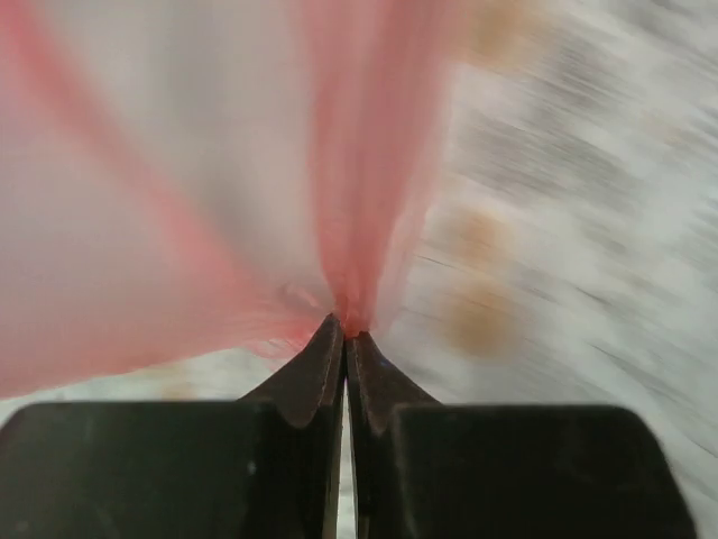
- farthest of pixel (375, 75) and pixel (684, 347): pixel (375, 75)
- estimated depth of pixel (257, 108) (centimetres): 28.8
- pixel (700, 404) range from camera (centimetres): 18.1
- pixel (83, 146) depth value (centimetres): 32.4
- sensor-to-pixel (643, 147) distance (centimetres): 19.0
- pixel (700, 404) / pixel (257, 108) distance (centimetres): 28.4
